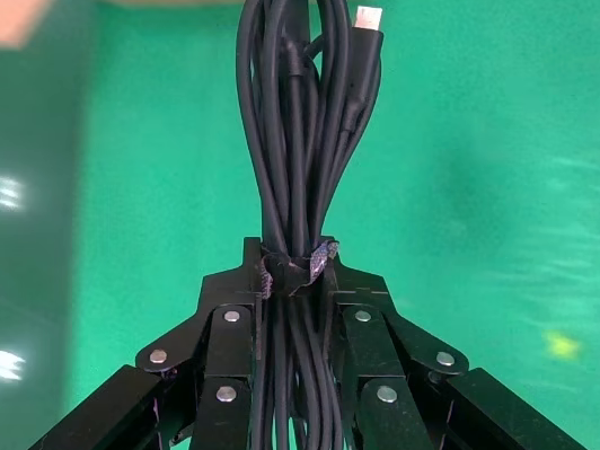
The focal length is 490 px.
Operator: The point at (511,441) is how far from the camera?
Robot: 89 millimeters
Operator: What distance separates the point at (539,358) from the camera?
Robot: 267 millimeters
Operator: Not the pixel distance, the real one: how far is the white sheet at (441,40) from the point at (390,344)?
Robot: not in frame
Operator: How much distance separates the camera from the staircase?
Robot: no staircase visible
Operator: Give a pixel on the coil, and its distance along the optical axis in mm.
Robot: (291,139), 141 millimeters
